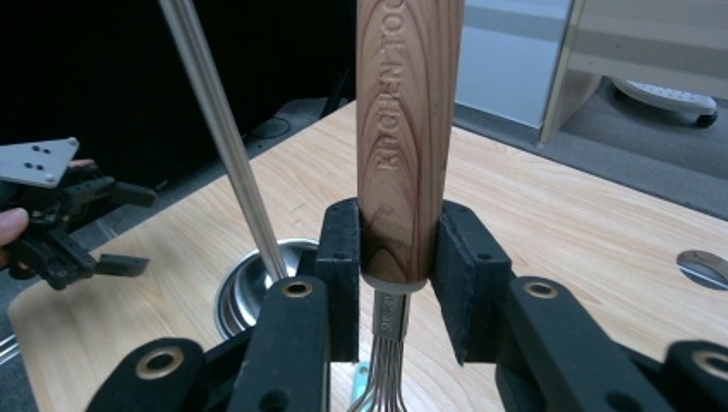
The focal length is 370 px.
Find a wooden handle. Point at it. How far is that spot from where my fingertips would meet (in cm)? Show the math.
Where the fingertips would meet: pixel (392, 227), depth ≈ 11.2 cm
Wooden handle: pixel (407, 36), depth ≈ 7.9 cm
Ahead = object depth - fingertip depth = 7.9 - 11.2 = -3.3 cm
Right of the fingertips ≈ 0.1 cm
Down from the fingertips ≈ -4.2 cm
Total distance = √(ahead² + right² + down²) = √((-3.3)² + 0.1² + (-4.2)²) = 5.3 cm
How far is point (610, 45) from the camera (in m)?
1.186
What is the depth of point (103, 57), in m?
1.119
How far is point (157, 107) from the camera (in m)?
1.308
